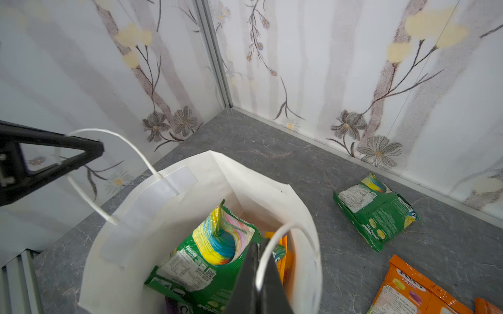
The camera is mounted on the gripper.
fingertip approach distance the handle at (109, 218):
8 centimeters
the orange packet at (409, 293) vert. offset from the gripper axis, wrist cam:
25 centimeters down
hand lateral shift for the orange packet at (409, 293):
26 centimeters right
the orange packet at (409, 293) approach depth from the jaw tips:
10 centimeters
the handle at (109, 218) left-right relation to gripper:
left
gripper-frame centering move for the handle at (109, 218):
16 centimeters left, 6 centimeters down
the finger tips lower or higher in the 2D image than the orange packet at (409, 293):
higher
